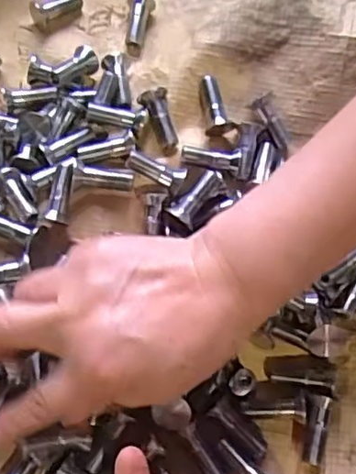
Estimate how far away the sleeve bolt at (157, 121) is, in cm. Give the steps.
Edge pixels: (145, 91), (175, 151)
Actual size: about 4.1 cm
Size in the image = sqrt((175 - 145)^2 + (151 - 91)^2) = 67 px
Focal length: about 610 px
Distance from the camera = focal length * actual size / size in the image = 610 * 4.1 / 67 = 37.3 cm
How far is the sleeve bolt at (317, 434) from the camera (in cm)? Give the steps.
Edge pixels: (320, 394), (309, 465)
Actual size: about 3.7 cm
Size in the image = sqrt((320 - 309)^2 + (465 - 394)^2) = 72 px
Distance from the camera = focal length * actual size / size in the image = 610 * 3.7 / 72 = 31.3 cm
